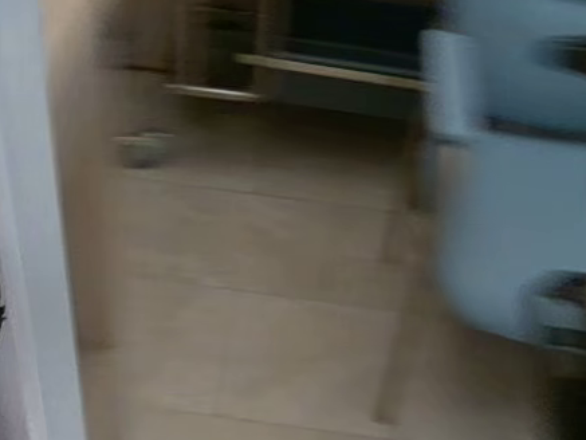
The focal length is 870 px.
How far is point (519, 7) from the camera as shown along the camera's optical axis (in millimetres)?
1480

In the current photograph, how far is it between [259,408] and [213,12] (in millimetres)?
888

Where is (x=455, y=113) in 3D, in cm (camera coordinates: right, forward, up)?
(22.5, 125.8, 14.7)

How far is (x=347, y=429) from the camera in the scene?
5.196 ft

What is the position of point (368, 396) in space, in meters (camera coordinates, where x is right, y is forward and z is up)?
(0.141, 1.646, -0.331)

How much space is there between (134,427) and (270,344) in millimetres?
330

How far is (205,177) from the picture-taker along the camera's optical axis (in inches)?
80.65

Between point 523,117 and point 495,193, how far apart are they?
19.4cm

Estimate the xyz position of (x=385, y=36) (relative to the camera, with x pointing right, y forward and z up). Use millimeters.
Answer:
(205, 2030, 407)

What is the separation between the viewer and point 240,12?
197.0cm

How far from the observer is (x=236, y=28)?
6.514ft

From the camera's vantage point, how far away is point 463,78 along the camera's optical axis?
1353 millimetres

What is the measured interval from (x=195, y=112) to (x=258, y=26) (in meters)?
0.340

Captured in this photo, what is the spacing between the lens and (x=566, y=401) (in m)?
0.601

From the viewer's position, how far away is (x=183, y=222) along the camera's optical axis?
192.5 cm

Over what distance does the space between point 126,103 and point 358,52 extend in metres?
0.561

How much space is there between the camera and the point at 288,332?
1.734 meters
